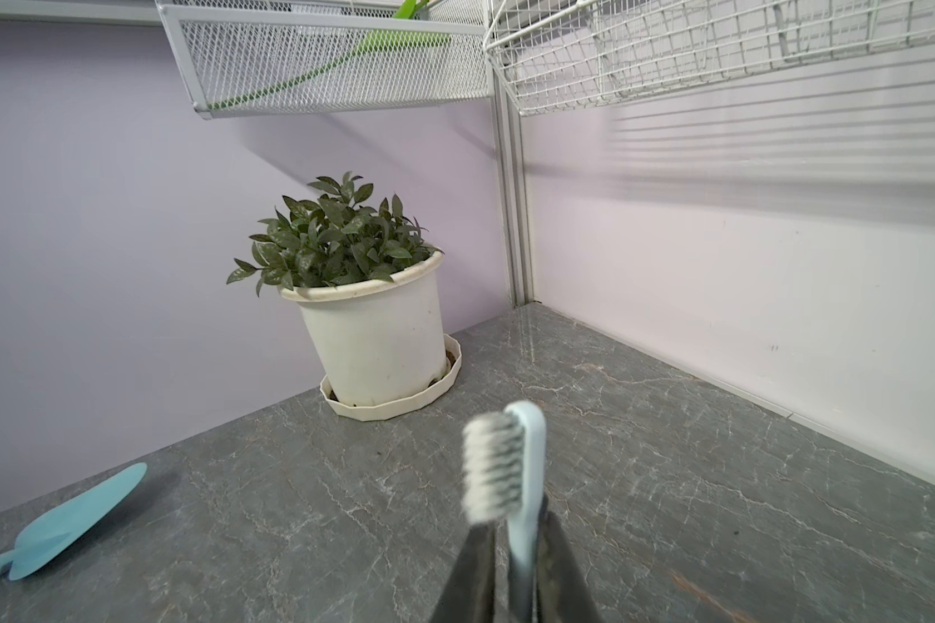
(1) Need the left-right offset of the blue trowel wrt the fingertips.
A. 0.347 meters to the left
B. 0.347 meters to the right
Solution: A.
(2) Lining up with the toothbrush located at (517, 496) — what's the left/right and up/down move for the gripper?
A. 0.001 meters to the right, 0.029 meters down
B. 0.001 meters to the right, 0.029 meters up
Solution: B.
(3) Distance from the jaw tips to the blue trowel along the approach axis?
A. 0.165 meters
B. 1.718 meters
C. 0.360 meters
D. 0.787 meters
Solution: A.
